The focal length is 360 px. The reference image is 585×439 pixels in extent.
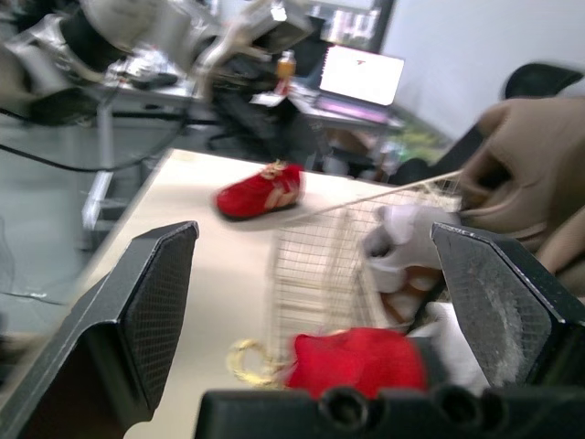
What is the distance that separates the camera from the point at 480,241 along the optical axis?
80mm

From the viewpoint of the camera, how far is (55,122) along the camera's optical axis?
36.2 cm

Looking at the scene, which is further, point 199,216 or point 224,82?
point 199,216

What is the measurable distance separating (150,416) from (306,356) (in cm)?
10.8

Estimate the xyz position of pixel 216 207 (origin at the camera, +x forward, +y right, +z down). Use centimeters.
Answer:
(53.7, -11.6, -1.9)

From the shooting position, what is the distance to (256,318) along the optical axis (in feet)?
1.271

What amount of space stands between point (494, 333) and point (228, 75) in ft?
1.000

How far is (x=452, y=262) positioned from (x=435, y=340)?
113 mm

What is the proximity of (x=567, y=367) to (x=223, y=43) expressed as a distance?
0.318 m

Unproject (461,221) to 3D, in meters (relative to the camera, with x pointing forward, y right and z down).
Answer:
(0.263, 0.125, 0.001)

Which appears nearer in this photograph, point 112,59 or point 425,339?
point 425,339

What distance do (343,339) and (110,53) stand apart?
0.330 meters

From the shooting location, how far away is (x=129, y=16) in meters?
0.306

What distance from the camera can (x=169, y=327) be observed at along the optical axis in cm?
7.9

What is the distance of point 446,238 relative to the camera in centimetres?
9.8

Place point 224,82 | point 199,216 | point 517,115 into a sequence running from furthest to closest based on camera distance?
1. point 199,216
2. point 224,82
3. point 517,115

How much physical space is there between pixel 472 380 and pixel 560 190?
131 mm

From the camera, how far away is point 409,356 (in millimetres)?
162

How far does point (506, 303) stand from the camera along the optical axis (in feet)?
0.230

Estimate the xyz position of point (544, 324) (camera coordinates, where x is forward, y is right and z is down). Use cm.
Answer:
(6.1, 4.4, 1.8)

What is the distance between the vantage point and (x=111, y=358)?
0.061m

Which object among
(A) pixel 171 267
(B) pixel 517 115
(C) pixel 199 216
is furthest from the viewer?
(C) pixel 199 216

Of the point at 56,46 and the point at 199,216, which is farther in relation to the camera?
the point at 199,216
